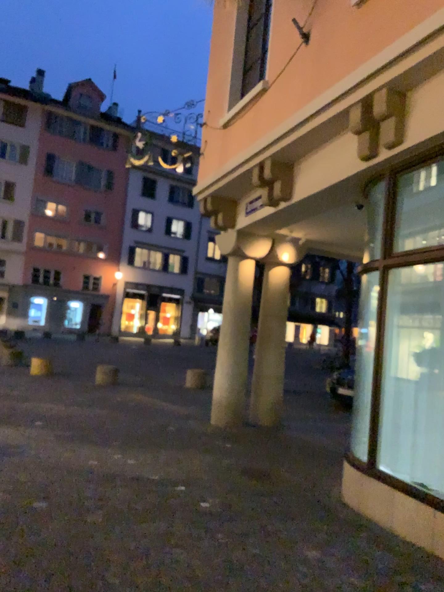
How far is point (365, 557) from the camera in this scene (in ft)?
10.3

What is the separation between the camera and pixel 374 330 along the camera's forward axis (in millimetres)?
4188

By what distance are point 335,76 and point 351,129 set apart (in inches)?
21.7

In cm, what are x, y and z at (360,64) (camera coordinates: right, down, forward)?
(112, -181, 400)

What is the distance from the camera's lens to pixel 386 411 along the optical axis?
406 cm

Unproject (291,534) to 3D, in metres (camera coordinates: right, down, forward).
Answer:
(0.48, 1.68, 3.40)

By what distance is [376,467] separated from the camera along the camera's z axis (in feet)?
13.5

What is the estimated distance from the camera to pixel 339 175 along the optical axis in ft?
15.6

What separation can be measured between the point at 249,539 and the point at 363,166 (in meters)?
3.12

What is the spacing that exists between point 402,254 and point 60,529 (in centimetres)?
318

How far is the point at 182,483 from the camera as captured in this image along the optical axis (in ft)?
14.0

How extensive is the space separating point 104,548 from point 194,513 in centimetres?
84

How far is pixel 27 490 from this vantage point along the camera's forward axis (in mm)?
3783

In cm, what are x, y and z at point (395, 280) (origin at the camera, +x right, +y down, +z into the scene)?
(142, -8, 404)

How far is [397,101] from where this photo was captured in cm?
391

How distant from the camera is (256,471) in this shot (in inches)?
192
